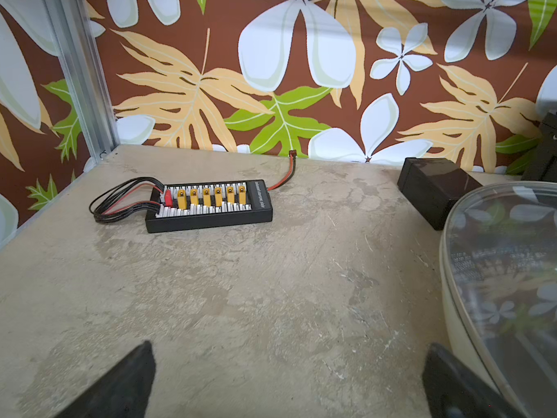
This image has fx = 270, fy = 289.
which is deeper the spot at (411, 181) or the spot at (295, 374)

spot at (411, 181)

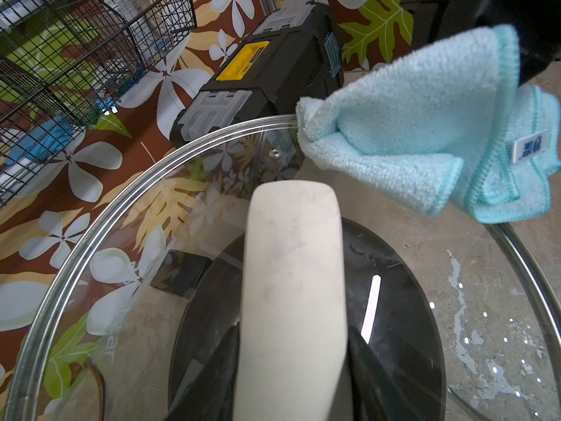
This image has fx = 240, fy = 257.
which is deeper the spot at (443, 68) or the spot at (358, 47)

spot at (358, 47)

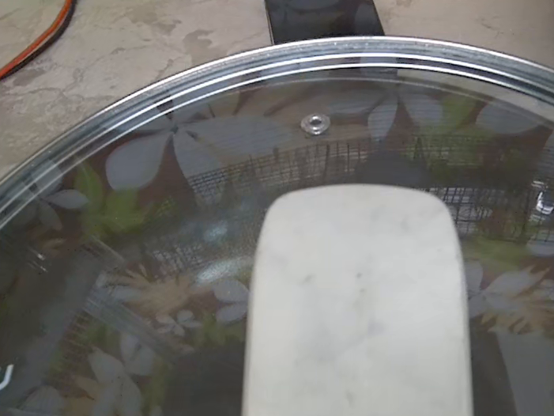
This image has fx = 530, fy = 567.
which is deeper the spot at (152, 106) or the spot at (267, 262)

spot at (152, 106)

